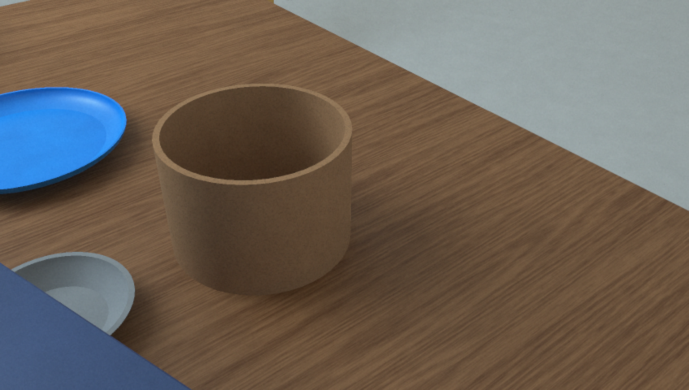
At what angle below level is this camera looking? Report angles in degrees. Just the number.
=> 36
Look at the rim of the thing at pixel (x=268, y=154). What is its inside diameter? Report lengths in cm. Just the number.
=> 10.6
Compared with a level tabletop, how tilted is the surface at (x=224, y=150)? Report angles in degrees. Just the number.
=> 90
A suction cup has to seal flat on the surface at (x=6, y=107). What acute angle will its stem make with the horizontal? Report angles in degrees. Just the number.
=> 64
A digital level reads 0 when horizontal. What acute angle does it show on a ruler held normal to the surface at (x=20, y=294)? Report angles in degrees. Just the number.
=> 90
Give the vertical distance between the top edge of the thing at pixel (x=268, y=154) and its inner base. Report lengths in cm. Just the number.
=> 7.5
